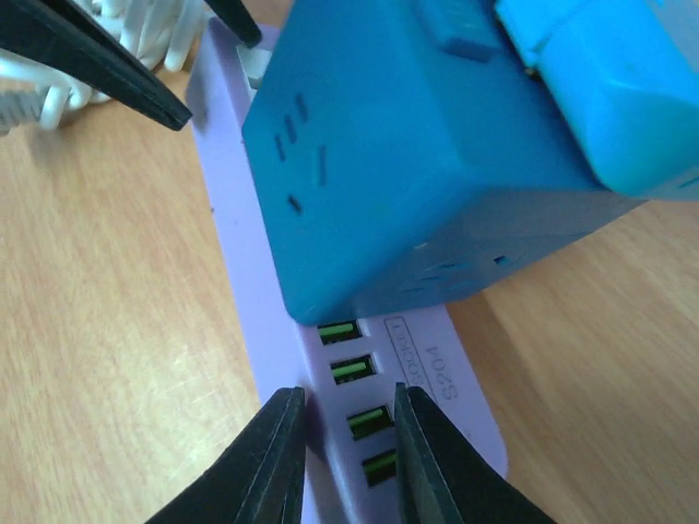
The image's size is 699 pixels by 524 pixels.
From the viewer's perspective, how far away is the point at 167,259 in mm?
180

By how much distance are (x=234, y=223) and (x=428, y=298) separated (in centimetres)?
5.9

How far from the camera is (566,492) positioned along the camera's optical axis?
12.1 centimetres

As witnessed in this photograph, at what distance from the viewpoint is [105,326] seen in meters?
0.178

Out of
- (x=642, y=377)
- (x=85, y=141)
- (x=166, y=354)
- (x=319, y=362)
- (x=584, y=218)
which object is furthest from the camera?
(x=85, y=141)

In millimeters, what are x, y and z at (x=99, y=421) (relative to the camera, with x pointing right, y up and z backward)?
(-96, -64, -166)

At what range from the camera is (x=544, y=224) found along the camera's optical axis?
2.84 inches

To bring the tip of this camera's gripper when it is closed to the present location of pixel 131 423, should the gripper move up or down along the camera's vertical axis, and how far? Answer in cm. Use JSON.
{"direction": "down", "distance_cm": 2.9}

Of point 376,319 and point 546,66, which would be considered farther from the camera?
point 376,319

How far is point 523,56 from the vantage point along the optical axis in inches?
2.49

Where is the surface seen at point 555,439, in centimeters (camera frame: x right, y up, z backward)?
(6.2, -5.3, -12.5)

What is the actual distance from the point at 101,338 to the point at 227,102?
0.382 ft

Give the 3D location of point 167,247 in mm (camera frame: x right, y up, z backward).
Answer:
(-76, 5, -182)

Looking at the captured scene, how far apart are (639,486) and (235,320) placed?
137mm

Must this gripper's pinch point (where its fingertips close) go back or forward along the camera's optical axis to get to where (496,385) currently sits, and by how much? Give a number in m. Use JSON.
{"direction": "forward", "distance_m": 0.038}

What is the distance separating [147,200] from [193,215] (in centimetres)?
2.7

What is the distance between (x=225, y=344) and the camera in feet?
0.531

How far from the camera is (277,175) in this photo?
0.310 feet

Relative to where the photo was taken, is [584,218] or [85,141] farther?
[85,141]

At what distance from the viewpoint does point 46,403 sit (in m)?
0.175

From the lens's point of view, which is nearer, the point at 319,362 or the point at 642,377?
the point at 319,362

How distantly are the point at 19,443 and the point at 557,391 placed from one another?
0.205m

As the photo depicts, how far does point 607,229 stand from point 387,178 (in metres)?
0.110

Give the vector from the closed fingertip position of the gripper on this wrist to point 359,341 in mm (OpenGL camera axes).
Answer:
(3, 14, -10)

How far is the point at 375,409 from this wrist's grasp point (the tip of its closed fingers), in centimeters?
0.6

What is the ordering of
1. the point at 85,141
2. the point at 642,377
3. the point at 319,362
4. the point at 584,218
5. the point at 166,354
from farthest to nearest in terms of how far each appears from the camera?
the point at 85,141 > the point at 166,354 > the point at 642,377 > the point at 319,362 > the point at 584,218

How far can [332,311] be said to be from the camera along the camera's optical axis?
0.091 metres
